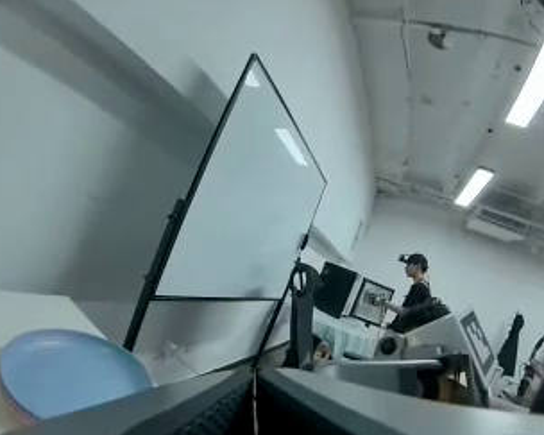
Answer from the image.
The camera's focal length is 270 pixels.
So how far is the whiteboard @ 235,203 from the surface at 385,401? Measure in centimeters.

~98.5 centimeters

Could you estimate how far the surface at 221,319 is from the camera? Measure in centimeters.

It's about 177.0 centimeters away.

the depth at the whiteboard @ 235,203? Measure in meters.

1.032 meters or so.

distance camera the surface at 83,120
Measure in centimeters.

Approximately 71.3 centimeters.

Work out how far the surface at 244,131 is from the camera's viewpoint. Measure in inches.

The camera is 37.8 inches from the surface at 244,131.

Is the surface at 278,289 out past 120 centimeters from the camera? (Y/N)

Y

